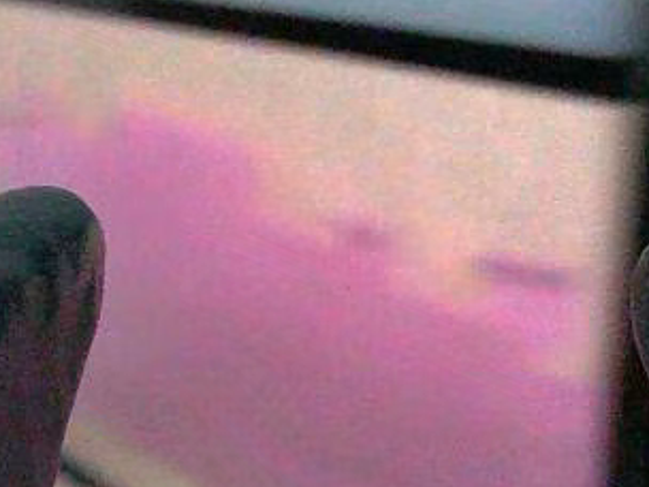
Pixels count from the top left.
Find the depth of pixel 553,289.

40.6 centimeters

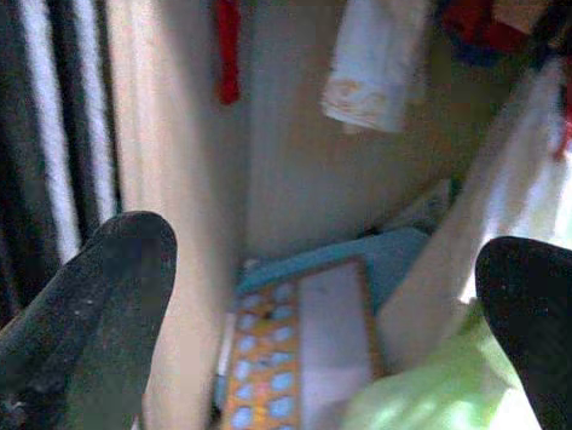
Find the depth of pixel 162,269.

9.3 centimeters

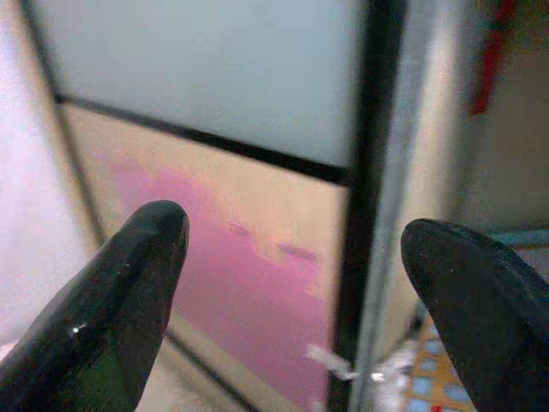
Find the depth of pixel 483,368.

6.9 centimeters

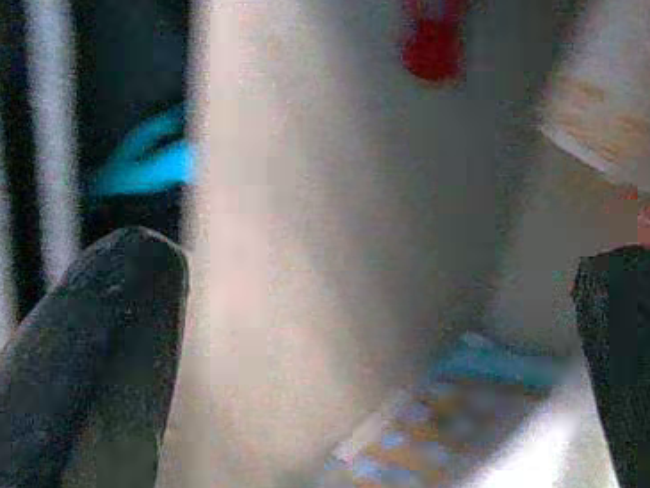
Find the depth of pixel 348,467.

75.4 centimeters

